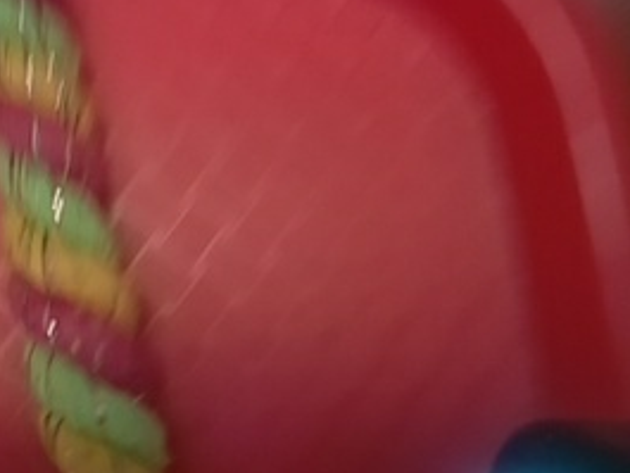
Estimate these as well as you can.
How much distance separates the camera from the spot at (567, 8)?
A: 0.135 m
B: 0.250 m
A

How much distance separates the camera from the spot at (153, 255)?
A: 0.126 m
B: 0.183 m
A

How much distance separates the camera from the spot at (474, 367)?
A: 0.079 m
B: 0.136 m
B

